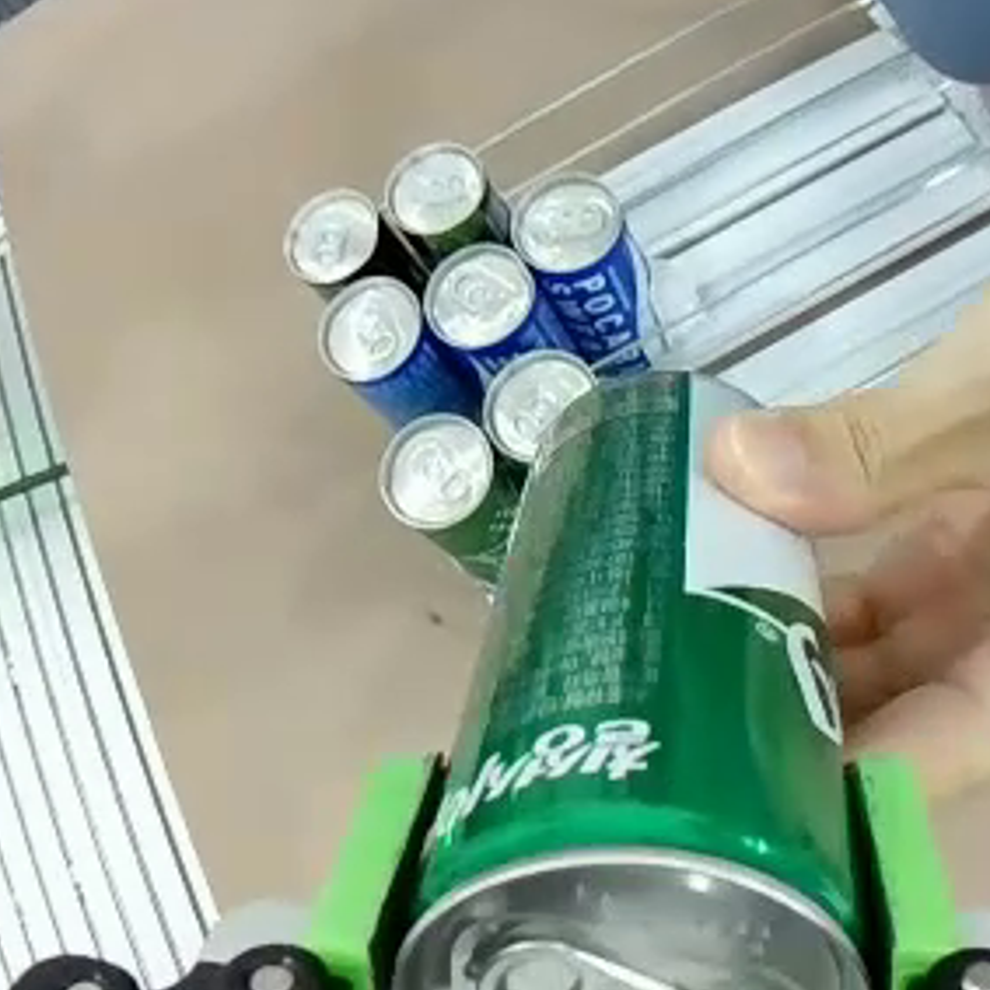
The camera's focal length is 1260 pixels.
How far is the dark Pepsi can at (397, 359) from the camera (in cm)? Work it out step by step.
Physical size ≈ 4.3 cm
Endpoints: (353, 391), (430, 337)
Apparent size = √((430 - 353)² + (391 - 337)²) = 94 px
Distance = focal length × physical size / apparent size = 1260 × 4.3 / 94 = 57.6 cm
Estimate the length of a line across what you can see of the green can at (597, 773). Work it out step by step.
Physical size ≈ 4.3 cm
Endpoints: (445, 791), (842, 746)
Apparent size = √((842 - 445)² + (791 - 746)²) = 400 px
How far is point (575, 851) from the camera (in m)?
0.106
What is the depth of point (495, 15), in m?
0.791
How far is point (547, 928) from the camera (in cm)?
10.9
